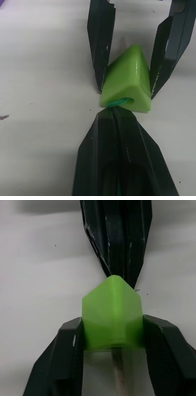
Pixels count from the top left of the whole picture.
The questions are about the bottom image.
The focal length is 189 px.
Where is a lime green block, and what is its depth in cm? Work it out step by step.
Location: (111, 313)
Opposite edges: (109, 276), (114, 347)
Size in pixels = sqrt((114 - 109)^2 + (347 - 276)^2) = 71 px
True size: about 3.1 cm
Distance from the camera = focal length * true size / size in pixels = 189 * 3.1 / 71 = 8.3 cm
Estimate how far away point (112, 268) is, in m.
0.097
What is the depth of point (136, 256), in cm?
9.8
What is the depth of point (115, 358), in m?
0.092
